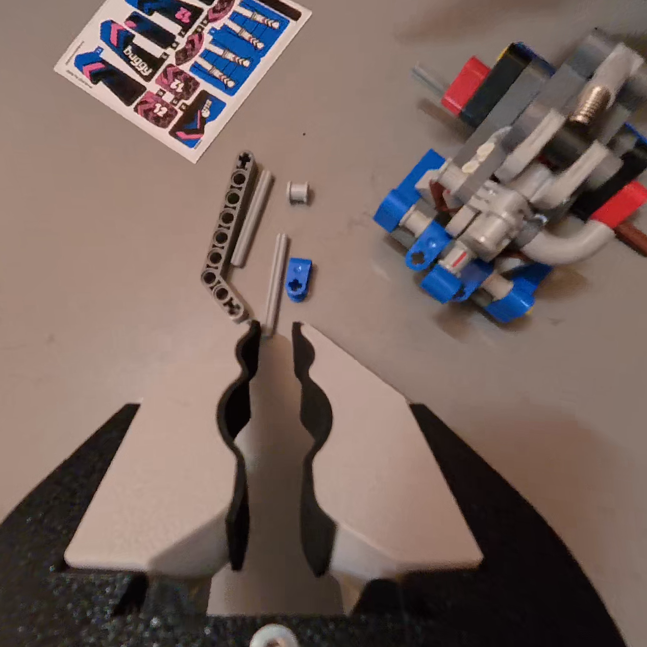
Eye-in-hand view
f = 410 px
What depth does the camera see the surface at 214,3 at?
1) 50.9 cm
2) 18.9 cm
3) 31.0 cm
2) 18.9 cm
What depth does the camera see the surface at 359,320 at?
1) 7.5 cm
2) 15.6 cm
2) 15.6 cm
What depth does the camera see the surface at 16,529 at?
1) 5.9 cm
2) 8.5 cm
1) 5.9 cm
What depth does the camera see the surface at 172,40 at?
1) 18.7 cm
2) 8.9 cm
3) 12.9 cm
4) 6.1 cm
1) 18.7 cm
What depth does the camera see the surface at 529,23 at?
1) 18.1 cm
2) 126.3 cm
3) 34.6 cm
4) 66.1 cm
1) 18.1 cm
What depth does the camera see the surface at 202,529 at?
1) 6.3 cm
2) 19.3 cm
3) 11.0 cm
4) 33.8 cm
1) 6.3 cm
